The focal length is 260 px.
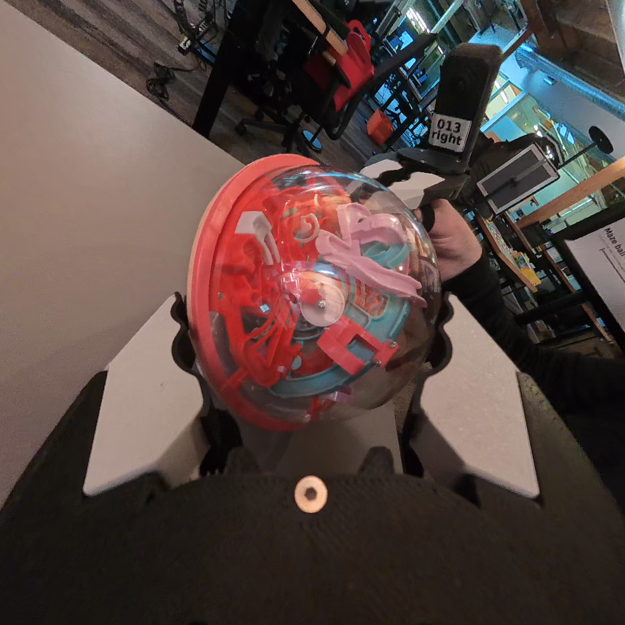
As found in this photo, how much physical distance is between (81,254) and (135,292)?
42mm

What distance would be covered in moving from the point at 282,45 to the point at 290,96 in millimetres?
1423

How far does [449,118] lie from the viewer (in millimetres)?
254

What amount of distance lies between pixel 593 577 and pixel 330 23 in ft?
5.01

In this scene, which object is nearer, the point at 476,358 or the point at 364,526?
the point at 364,526

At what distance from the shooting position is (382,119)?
3855mm

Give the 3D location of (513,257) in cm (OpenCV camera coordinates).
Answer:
(170.4, -46.6, 222.6)

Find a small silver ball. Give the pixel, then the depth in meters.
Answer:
(321, 304), 0.115 meters

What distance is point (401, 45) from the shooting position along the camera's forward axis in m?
4.60

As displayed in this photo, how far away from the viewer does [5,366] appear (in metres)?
0.14

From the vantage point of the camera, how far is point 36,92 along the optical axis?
22.2 cm

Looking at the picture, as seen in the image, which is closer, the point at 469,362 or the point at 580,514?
the point at 580,514

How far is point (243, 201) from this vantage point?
119 millimetres

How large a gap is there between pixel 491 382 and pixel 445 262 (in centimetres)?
26.8

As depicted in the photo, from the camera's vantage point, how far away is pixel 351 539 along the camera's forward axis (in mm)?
44

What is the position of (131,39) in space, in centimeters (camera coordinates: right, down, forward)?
(-101.7, -153.4, 147.2)

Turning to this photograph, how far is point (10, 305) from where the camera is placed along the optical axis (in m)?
0.15

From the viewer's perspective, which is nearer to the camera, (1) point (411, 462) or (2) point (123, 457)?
(2) point (123, 457)
